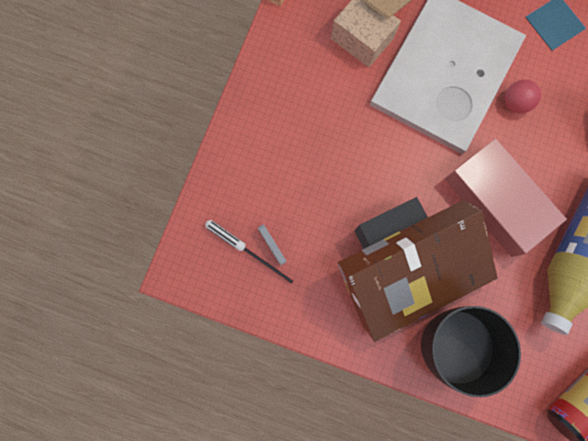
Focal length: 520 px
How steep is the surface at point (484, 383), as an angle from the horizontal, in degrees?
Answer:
85
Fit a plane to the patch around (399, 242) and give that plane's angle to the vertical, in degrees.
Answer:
34
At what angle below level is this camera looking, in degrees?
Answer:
80
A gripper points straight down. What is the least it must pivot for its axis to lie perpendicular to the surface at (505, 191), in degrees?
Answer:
0
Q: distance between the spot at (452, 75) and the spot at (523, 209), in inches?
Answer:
8
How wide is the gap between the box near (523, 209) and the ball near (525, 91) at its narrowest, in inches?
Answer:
2
